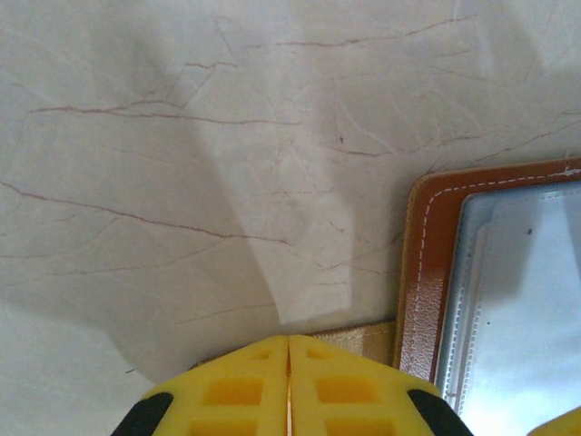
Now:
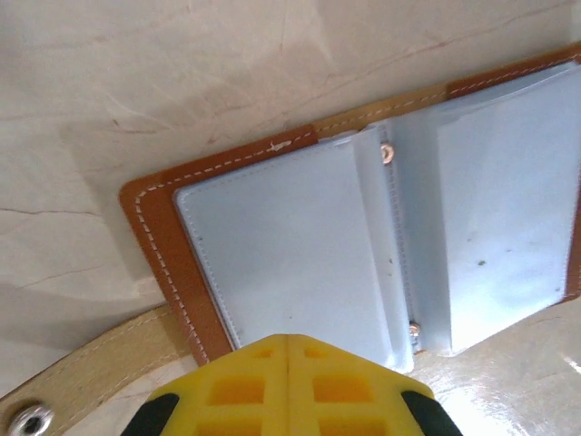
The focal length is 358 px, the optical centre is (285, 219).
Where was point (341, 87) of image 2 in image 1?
[568, 127]
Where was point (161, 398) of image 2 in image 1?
on the gripper
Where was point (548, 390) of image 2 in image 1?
out of view
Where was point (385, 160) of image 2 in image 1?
out of view
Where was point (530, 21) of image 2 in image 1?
out of view
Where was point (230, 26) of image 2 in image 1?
[485, 46]
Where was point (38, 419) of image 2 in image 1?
out of view
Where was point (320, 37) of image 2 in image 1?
[566, 69]
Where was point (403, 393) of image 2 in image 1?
on the gripper
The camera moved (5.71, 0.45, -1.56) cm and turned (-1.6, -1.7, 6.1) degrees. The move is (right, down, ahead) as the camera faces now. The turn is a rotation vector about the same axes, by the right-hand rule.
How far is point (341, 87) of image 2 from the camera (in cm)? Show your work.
In image 1: (568, 127)
Lens distortion: small
Corrected for the turn = (568, 127) rotated by (1.6, 1.7, -6.1) degrees = (576, 83)
Parallax in x = 576 − 341 = 235 px
Pixels from centre = 576 − 285 = 291 px
Depth = (focal length × move right − pixels from centre × move ahead) / parallax = (358 × 5.71 − 291 × (-1.56)) / 235 = (2044.18 − (-453.96)) / 235 = 2498.14 / 235 = 10.6 cm
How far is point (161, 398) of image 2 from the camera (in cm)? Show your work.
In image 1: it moves with the camera, so can't triangulate
Estimated depth ≈ 6.2 cm
